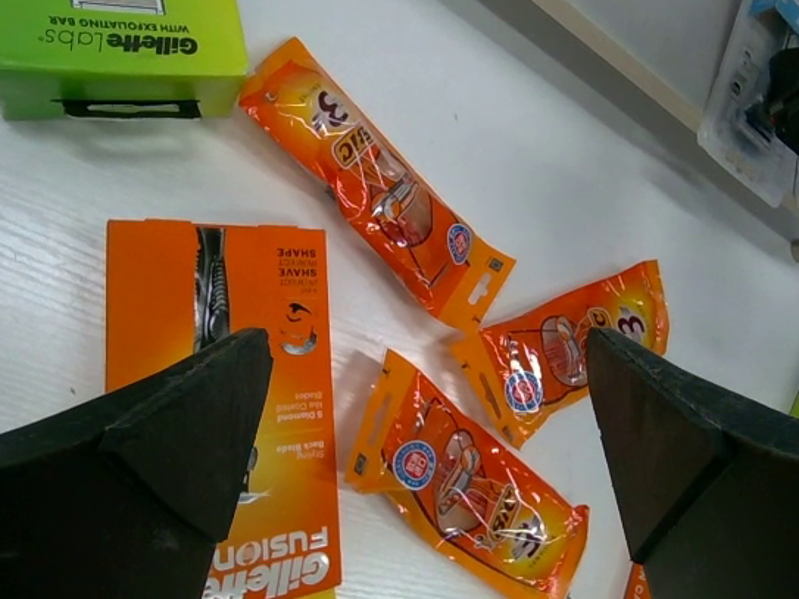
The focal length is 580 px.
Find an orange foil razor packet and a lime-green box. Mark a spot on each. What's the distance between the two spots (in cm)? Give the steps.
Orange foil razor packet: at (461, 489), depth ≈ 32.6 cm
Lime-green box: at (108, 15), depth ≈ 23.2 cm
Difference in the image plane ≈ 27.0 cm
Depth difference = 32.6 − 23.2 = 9.4 cm
Total distance = √(difference in the image plane² + depth difference²) = √(27.0² + 9.4²) = 28.6 cm
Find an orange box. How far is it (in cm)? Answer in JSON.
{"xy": [186, 284], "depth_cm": 25.7}
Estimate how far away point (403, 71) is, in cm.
36.2
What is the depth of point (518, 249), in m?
0.39
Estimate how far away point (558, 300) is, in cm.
38.8
